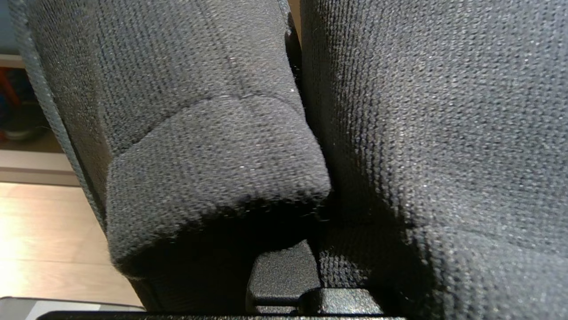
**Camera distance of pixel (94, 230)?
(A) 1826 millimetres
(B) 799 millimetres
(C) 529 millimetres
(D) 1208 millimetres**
B

